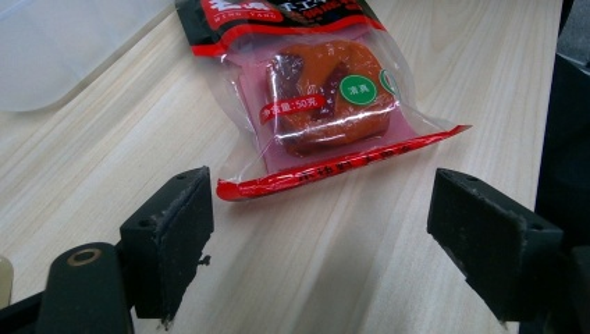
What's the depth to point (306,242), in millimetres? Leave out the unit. 130
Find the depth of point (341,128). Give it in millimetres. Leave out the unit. 130
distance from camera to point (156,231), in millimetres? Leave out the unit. 62
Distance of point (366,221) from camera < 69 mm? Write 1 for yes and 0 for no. 0
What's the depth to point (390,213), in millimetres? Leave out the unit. 138
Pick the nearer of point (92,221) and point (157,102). point (92,221)
